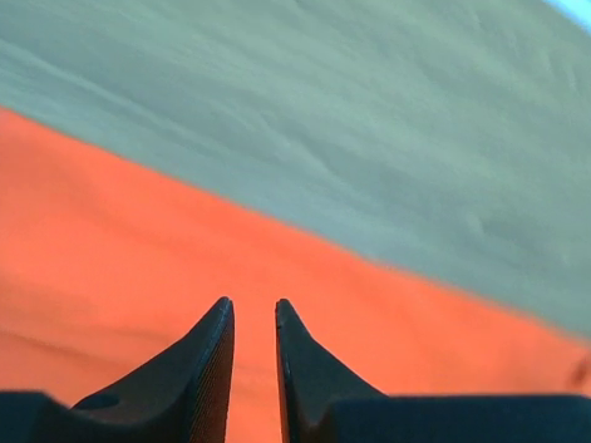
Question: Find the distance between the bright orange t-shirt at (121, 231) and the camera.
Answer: 0.264 meters, roughly.

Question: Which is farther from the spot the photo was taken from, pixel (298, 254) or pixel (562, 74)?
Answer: Farther: pixel (562, 74)

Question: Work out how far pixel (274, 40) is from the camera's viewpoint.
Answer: Roughly 0.330 meters.

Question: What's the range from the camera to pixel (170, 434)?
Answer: Close to 0.058 meters.

